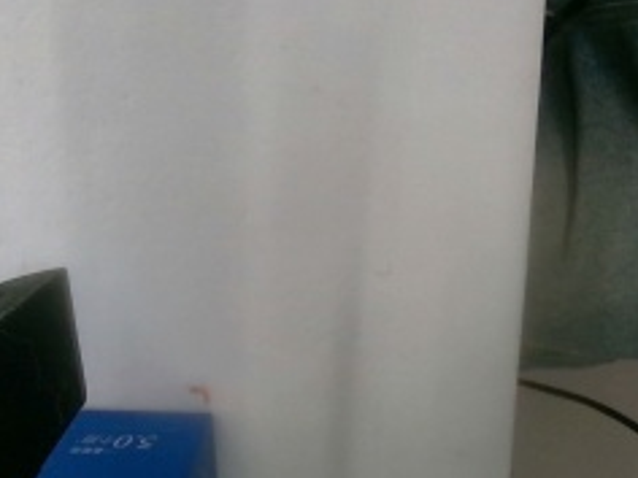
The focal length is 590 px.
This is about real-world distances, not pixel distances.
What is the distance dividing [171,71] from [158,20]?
0.020 metres

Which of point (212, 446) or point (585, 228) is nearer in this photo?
point (212, 446)

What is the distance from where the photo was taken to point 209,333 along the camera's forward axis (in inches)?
10.42

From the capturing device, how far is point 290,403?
0.271m

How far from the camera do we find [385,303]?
26.0cm

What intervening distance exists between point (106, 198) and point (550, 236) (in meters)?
0.246

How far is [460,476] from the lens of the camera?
0.277m

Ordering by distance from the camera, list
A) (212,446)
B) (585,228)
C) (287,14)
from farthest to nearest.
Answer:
(585,228)
(212,446)
(287,14)

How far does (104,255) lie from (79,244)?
0.038 feet

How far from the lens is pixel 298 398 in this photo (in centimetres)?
27.0

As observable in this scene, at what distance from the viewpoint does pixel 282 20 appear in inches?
9.36

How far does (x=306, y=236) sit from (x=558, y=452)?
876mm

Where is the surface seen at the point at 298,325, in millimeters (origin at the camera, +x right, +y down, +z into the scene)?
(-9, 39, 263)

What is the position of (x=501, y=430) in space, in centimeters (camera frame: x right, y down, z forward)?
(8.5, 9.0, 27.2)

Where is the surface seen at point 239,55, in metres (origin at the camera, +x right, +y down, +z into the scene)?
(-0.032, -0.074, 0.241)

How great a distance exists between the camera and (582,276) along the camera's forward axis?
34.5 cm

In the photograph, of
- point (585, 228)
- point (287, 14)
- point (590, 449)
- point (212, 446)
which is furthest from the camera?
point (590, 449)

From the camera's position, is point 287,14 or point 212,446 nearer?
point 287,14

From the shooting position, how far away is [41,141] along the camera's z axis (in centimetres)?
24.9

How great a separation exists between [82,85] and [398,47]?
0.428 ft

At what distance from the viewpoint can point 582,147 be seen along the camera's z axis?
1.155ft

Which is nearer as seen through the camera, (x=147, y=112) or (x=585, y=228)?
(x=147, y=112)

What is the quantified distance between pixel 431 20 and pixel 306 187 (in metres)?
0.083
